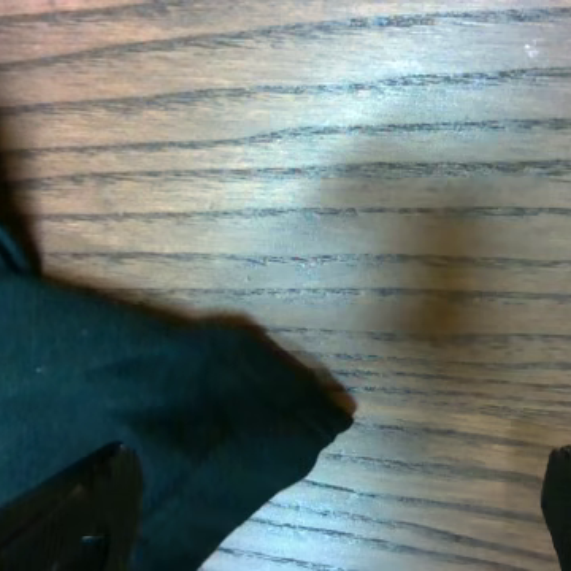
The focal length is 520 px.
Measured from the camera, the black fabric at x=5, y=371 is 12 centimeters away.
In the wrist camera view, aligning the jaws with the black fabric takes a move of 8 centimeters to the left and 0 centimeters up.
